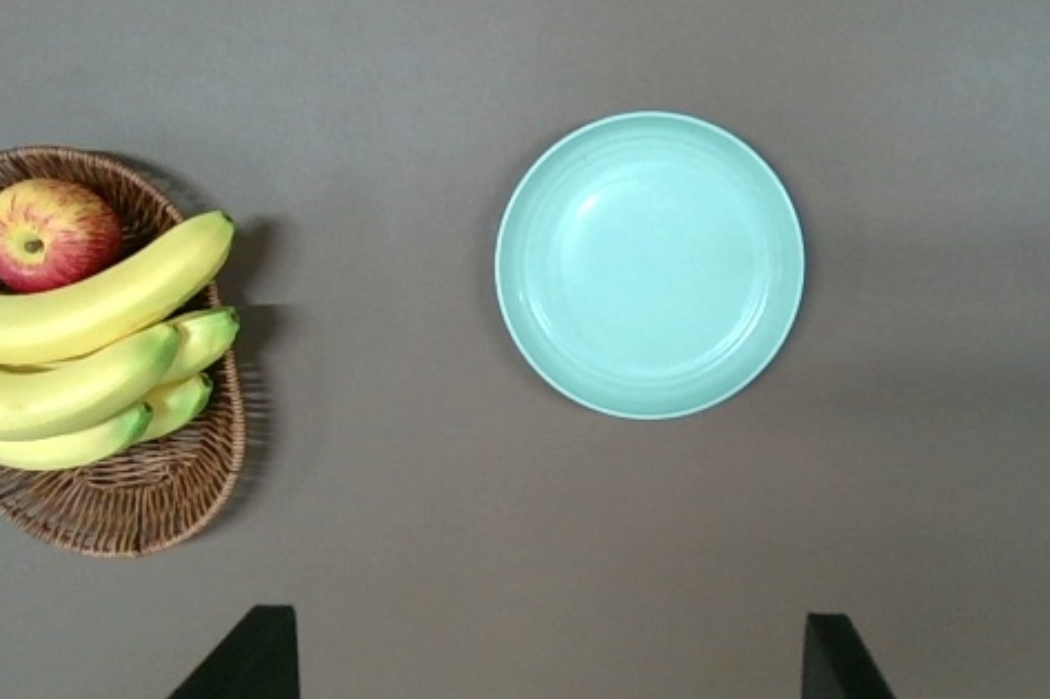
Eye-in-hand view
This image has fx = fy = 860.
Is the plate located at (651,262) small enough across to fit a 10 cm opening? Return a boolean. false
